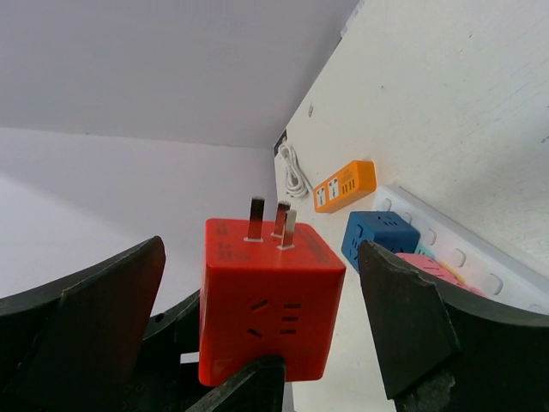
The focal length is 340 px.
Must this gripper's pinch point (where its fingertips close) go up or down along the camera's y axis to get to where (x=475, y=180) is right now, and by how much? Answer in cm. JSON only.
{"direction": "up", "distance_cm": 4.8}

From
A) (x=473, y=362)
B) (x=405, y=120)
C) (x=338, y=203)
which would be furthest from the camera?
(x=338, y=203)

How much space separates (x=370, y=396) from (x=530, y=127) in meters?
0.424

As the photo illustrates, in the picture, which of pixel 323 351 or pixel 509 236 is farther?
pixel 509 236

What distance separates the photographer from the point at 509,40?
315mm

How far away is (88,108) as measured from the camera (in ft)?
2.595

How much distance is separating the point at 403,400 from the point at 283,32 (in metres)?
0.672

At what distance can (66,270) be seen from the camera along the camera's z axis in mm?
785

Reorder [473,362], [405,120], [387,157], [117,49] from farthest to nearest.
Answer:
[117,49] → [387,157] → [405,120] → [473,362]

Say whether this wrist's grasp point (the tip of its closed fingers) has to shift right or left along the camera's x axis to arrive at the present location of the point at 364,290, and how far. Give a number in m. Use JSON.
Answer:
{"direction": "right", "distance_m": 0.045}

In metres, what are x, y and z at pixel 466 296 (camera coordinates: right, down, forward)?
(0.050, 0.022, 0.086)

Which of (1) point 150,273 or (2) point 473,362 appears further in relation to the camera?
(1) point 150,273

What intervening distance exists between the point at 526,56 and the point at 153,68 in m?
0.642

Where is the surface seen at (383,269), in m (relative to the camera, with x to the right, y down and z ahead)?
(0.038, 0.020, 0.118)

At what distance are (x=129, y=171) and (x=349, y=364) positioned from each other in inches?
28.22

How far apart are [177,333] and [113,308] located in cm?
11.8

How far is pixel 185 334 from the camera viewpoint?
0.213 meters

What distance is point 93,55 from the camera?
649 millimetres

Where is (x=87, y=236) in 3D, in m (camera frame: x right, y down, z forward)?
(-0.461, 0.063, 0.822)

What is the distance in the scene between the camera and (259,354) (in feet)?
0.484

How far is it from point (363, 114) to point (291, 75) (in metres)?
0.272

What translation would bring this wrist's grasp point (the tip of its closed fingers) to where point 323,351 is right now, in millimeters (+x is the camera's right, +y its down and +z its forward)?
(29, 47, 3)

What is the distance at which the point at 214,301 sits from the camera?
0.135m

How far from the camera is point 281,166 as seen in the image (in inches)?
36.00

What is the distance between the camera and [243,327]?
14.2 cm

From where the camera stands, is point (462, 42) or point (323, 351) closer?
point (323, 351)

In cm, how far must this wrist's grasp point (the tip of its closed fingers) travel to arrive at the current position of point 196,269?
77.0
